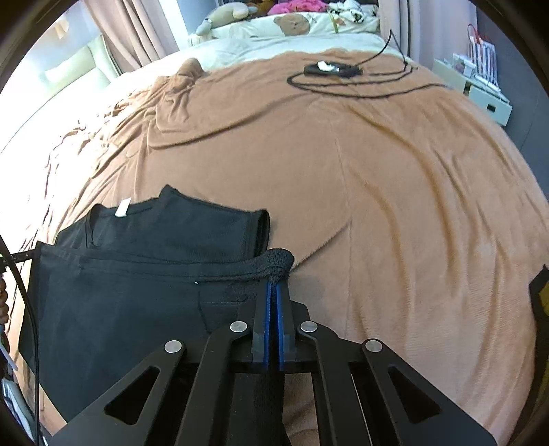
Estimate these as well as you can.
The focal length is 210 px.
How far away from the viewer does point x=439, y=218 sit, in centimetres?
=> 16.7
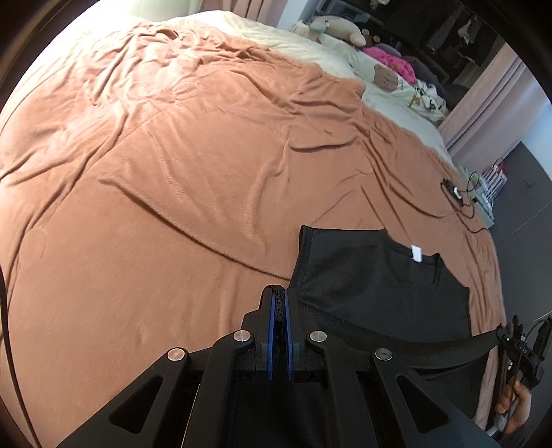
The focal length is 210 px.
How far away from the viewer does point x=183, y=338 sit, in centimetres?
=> 14.6
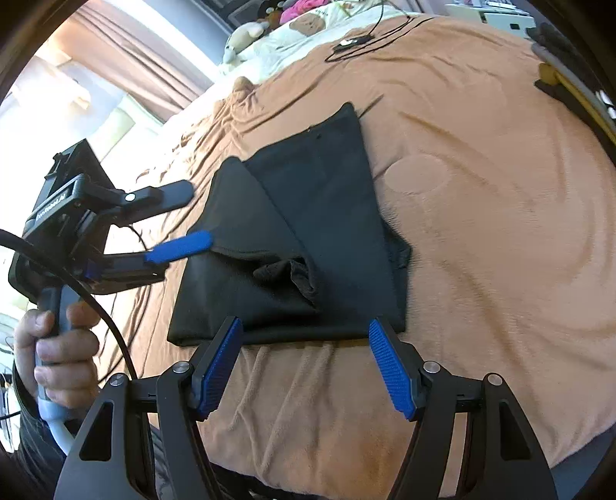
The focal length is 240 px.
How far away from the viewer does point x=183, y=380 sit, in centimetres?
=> 6.8
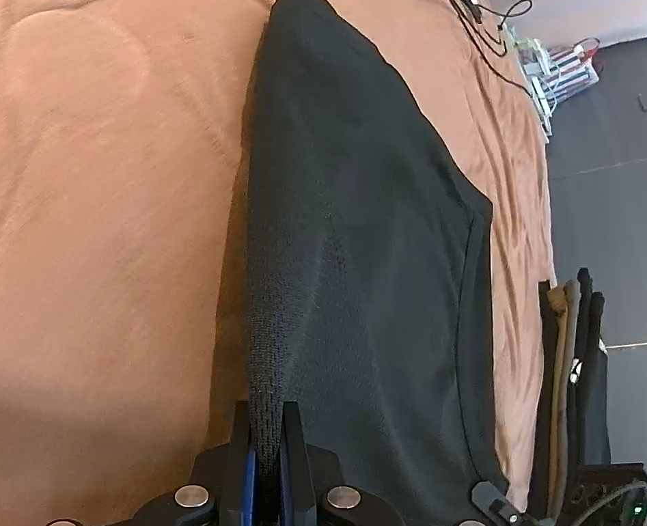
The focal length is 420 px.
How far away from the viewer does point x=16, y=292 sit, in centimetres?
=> 8.6
